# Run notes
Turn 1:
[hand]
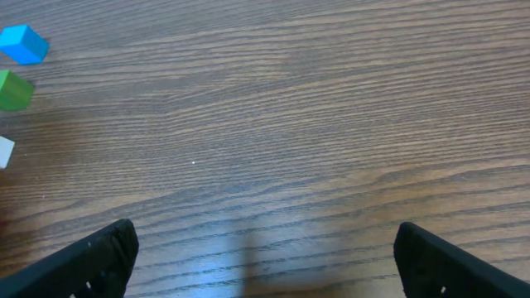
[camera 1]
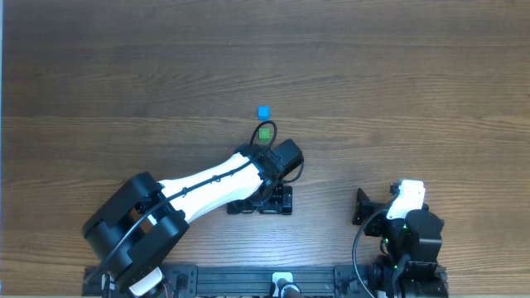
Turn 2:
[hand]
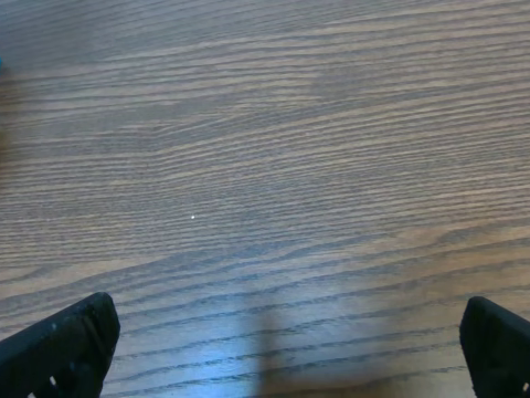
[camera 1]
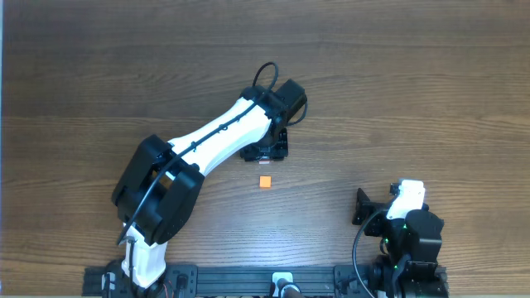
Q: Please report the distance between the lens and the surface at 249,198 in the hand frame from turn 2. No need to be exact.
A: 21 centimetres
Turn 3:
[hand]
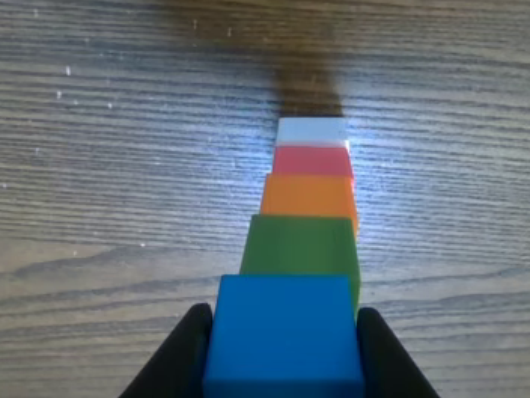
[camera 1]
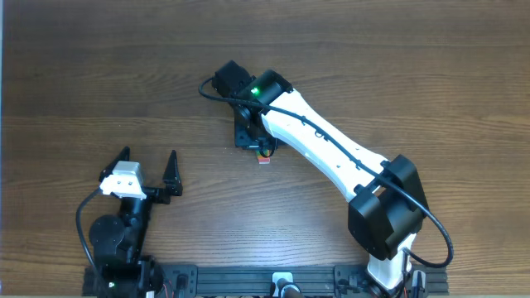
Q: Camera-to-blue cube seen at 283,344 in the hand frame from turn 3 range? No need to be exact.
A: 9 centimetres
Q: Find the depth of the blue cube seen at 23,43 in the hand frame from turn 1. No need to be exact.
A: 27 centimetres
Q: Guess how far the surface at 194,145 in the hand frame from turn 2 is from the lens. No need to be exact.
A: 24 centimetres
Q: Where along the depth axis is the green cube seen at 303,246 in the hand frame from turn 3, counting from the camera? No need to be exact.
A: 12 centimetres
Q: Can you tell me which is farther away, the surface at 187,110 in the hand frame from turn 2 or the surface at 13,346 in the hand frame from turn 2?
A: The surface at 187,110 in the hand frame from turn 2
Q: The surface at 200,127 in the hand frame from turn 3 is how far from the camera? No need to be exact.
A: 20 centimetres
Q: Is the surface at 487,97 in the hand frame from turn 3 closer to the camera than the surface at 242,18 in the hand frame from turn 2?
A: Yes
